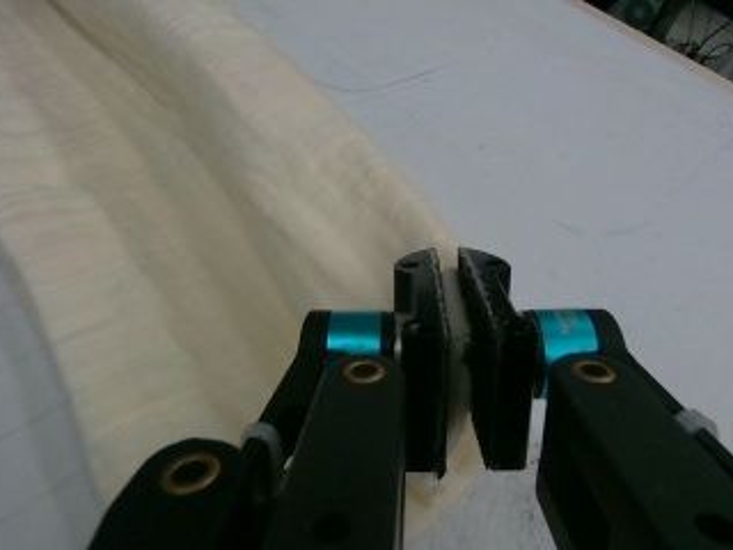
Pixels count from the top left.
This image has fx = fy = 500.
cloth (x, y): column 143, row 207
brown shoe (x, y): brown shoe not found
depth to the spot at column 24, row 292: 154 mm
